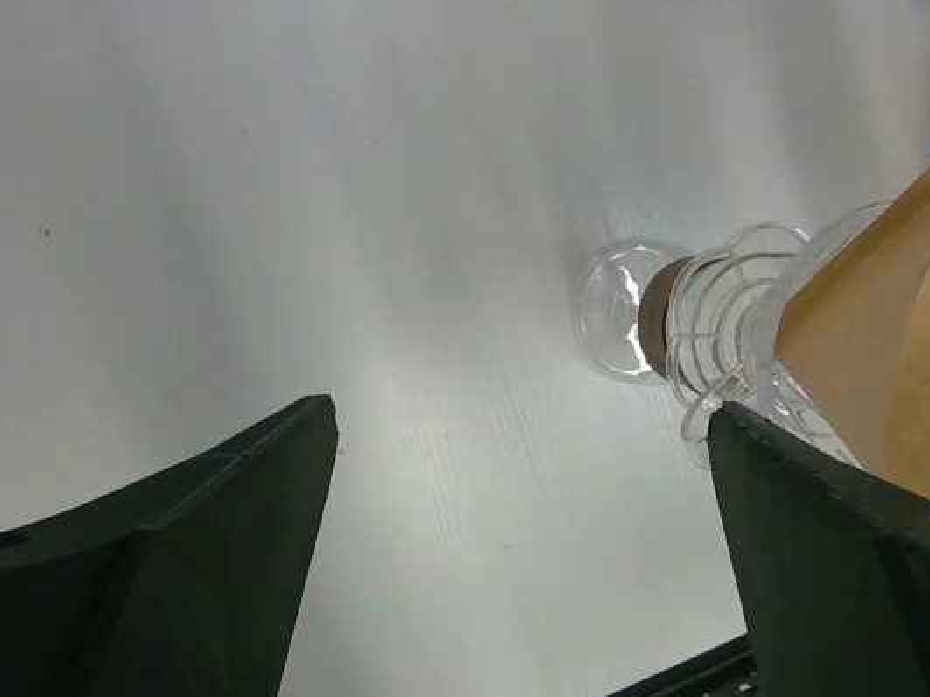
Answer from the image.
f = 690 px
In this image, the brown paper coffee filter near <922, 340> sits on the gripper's right.
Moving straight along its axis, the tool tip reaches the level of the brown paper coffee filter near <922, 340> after 3.8 cm.
